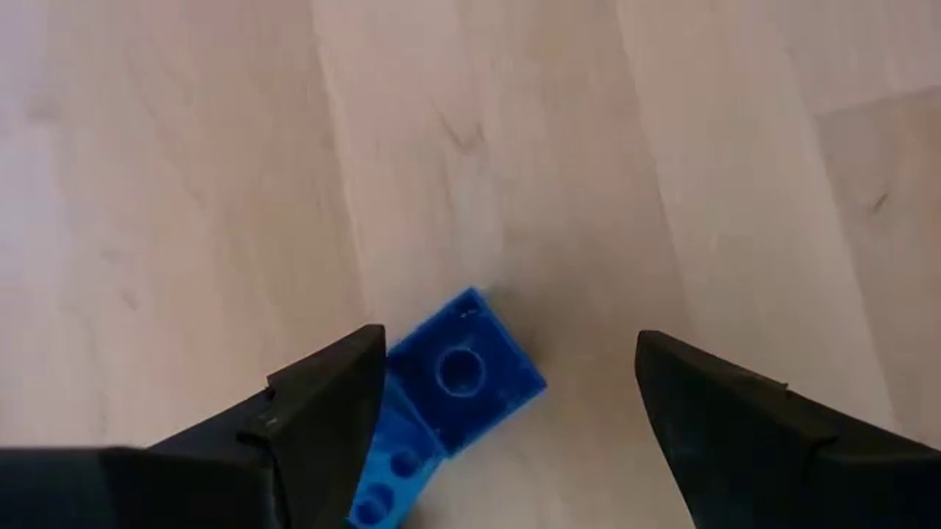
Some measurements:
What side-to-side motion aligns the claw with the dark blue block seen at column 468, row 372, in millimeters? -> I'd say 12 mm to the left.
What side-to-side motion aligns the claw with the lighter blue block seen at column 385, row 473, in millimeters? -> I'd say 33 mm to the left.
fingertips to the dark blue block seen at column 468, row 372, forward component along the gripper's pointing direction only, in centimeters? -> About 1.0 cm along the axis.
